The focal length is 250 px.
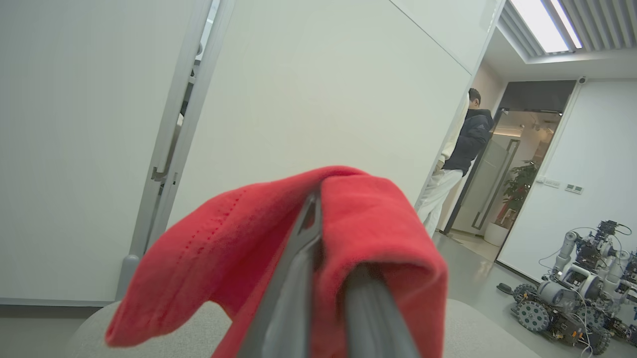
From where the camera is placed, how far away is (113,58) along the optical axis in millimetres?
555

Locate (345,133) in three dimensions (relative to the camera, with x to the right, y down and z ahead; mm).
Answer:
(102, -165, 887)

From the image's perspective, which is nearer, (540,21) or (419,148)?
(419,148)

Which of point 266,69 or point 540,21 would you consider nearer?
point 266,69

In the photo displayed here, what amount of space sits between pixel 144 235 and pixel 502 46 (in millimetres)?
4138

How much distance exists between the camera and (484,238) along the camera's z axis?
3979mm

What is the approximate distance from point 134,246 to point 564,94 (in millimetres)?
4639

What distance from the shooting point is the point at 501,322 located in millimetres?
1662

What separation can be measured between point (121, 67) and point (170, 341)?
60.8 cm

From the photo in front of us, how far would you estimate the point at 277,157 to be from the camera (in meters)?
0.80

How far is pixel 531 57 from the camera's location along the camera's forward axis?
10.124 feet

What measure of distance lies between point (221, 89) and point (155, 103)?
17.0 centimetres

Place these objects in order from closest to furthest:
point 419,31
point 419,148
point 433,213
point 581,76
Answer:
point 419,31 → point 419,148 → point 433,213 → point 581,76

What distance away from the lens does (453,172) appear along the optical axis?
7.331 feet

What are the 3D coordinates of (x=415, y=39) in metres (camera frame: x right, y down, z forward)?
(0.369, -0.525, 0.906)

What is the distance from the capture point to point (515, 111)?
11.999 ft

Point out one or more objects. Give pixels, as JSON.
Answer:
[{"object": "clothing", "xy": [223, 233]}]

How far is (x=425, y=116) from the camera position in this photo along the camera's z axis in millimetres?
1038
